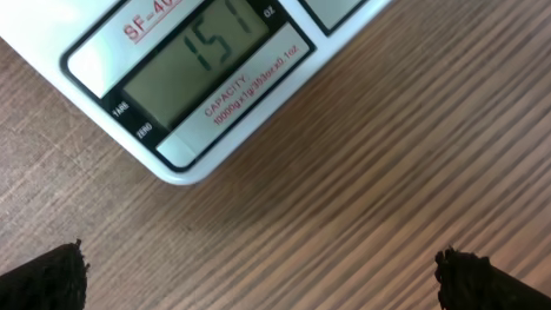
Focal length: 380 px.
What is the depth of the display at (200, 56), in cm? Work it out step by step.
Real size ≈ 5.0 cm
Opposite edges: (145, 109), (251, 8)
Size in the image = √((251 - 145)² + (109 - 8)²) = 146 px
Depth = focal length · real size / size in the image = 380 · 5.0 / 146 = 13.0 cm
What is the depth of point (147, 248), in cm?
15.9
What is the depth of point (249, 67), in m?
0.135
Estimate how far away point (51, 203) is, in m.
0.150
